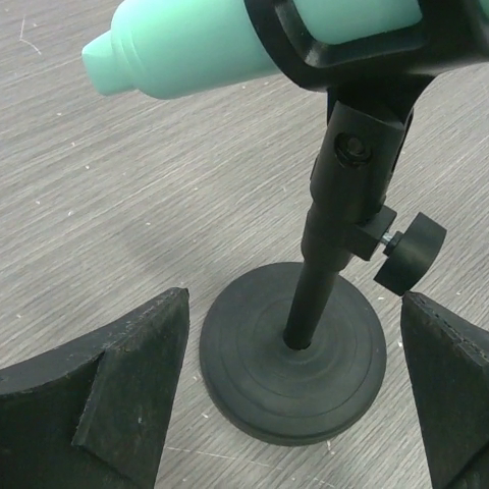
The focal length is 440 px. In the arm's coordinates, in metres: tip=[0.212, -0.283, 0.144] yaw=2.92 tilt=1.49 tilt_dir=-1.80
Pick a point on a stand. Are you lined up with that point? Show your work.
Stand: pixel (290, 340)
Where the gripper would land, going straight down: (269, 399)
Error right in the image ≈ 0.010 m
Error up in the image ≈ 0.029 m
Image right, in the arm's axes = (cos(yaw), sin(yaw)) = (cos(2.92), sin(2.92)) = (-0.976, 0.220)
Image up, in the arm's axes = (-sin(yaw), cos(yaw)) = (-0.220, -0.976)
Move = error right × image right + error up × image up = 0.010 × (-0.976, 0.220) + 0.029 × (-0.220, -0.976) = (-0.016, -0.026) m
Target = tip + move = (0.212, -0.283) + (-0.016, -0.026) = (0.196, -0.309) m
Distance to move = √((-0.016)² + (-0.026)²) = 0.031 m
Lined up (within 0.02 m)? 0.031 ≥ 0.02, so no
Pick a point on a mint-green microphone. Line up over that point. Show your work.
Mint-green microphone: pixel (179, 48)
Where the gripper would land, going straight down: (269, 399)
Error right in the image ≈ -0.038 m
Error up in the image ≈ 0.038 m
Image right, in the arm's axes = (cos(yaw), sin(yaw)) = (cos(2.92), sin(2.92)) = (-0.976, 0.220)
Image up, in the arm's axes = (-sin(yaw), cos(yaw)) = (-0.220, -0.976)
Move = error right × image right + error up × image up = -0.038 × (-0.976, 0.220) + 0.038 × (-0.220, -0.976) = (0.029, -0.045) m
Target = tip + move = (0.212, -0.283) + (0.029, -0.045) = (0.241, -0.328) m
Distance to move = √(0.029² + (-0.045)²) = 0.054 m
Lined up before moving (within 0.02 m)? 0.054 ≥ 0.02, so no
